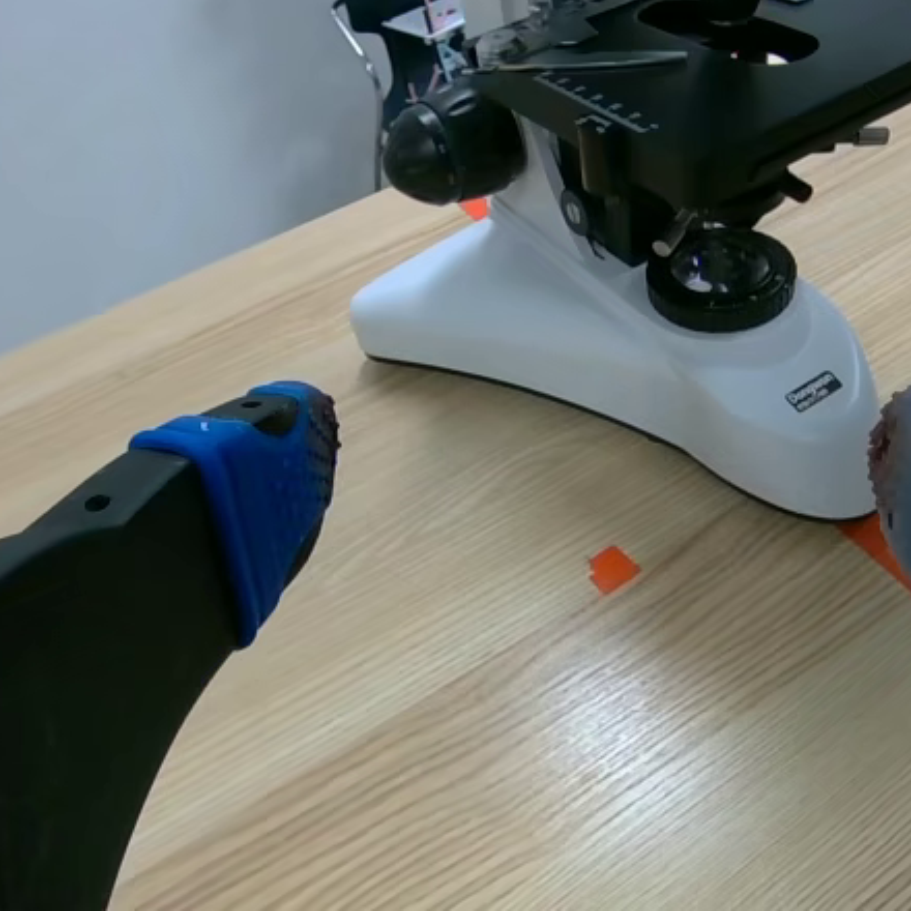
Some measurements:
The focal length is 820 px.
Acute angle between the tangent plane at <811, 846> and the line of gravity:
90 degrees
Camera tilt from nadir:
45 degrees
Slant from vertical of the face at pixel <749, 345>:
50 degrees
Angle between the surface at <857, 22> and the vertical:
89 degrees
